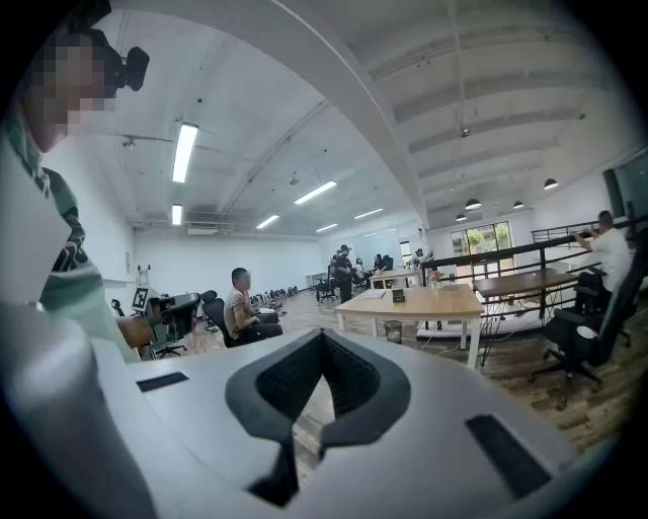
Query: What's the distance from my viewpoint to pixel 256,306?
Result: ~5.28 m.
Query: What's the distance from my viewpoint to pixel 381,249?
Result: ~6.33 m.
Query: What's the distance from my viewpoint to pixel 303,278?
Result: ~7.40 m.
